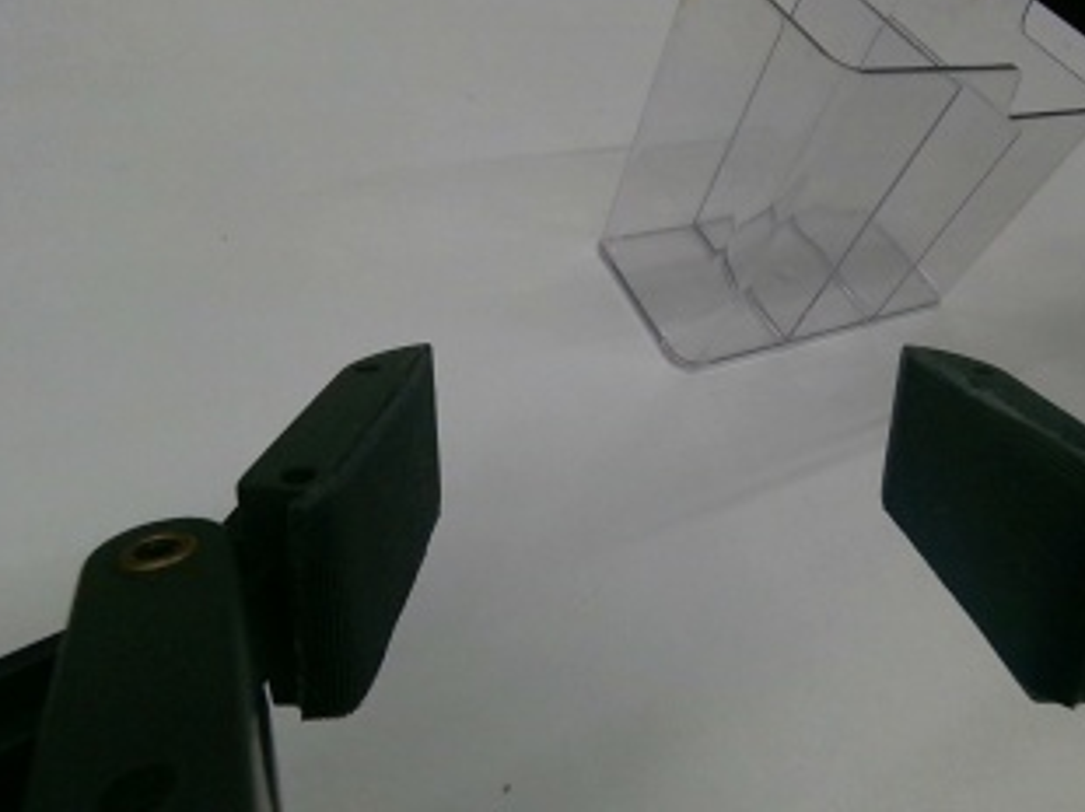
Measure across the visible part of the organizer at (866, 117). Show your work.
True size ~ 13.3 cm
Opposite edges: (624, 169), (1051, 169)
Size in the image = 1051 - 624 = 427 px
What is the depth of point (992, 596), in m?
0.086
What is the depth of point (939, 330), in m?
0.282
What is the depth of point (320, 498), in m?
0.070
